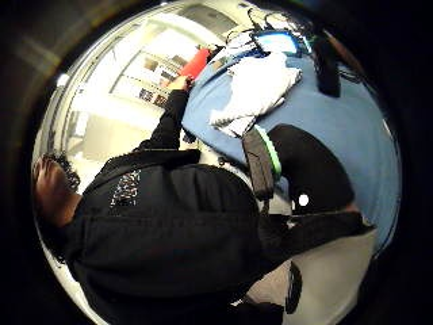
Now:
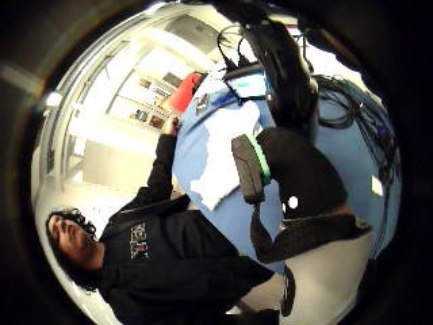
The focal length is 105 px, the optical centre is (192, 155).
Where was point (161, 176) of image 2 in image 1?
[168, 130]
